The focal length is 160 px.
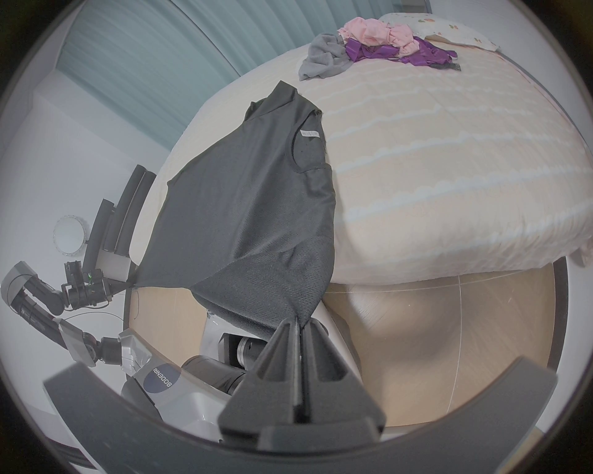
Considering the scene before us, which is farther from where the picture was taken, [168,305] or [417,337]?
[168,305]

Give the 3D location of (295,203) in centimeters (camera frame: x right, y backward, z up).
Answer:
(-0.1, -21.7, 4.6)

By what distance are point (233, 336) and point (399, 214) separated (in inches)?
20.86

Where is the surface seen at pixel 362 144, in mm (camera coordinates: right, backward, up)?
(101, -213, 141)

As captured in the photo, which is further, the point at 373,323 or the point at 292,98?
the point at 373,323

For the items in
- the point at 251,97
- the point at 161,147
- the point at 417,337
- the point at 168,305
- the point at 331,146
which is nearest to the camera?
the point at 331,146

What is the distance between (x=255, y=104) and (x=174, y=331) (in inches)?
58.71

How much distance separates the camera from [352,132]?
229mm

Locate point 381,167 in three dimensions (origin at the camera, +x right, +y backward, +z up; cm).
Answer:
(11.6, -19.1, 9.5)

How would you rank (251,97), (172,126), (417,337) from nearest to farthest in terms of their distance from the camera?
(417,337) → (251,97) → (172,126)

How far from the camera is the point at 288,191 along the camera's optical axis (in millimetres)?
230

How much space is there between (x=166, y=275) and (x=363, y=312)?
1.990 feet

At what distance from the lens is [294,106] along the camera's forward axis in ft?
1.030

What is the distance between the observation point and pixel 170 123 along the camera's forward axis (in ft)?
4.925

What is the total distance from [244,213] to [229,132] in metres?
0.380

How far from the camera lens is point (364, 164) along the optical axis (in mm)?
203

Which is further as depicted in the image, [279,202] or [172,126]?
[172,126]

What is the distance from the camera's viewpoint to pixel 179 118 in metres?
1.463

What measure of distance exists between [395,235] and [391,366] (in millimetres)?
516

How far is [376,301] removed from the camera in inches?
19.44

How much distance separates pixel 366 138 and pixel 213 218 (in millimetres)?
315

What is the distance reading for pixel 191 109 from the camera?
4.499 ft

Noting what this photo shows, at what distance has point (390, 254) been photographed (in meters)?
0.178
